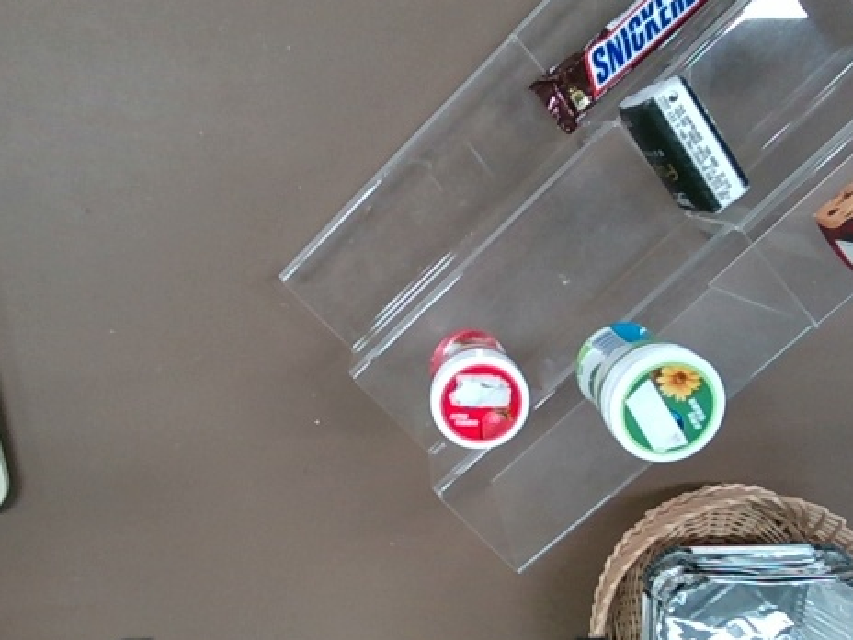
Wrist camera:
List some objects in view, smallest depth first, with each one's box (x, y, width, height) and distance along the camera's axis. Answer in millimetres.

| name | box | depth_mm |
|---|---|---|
| green sunflower label container | [575, 322, 151, 140] | 325 |
| chocolate bar | [620, 77, 128, 136] | 374 |
| red and white container | [430, 329, 99, 120] | 388 |

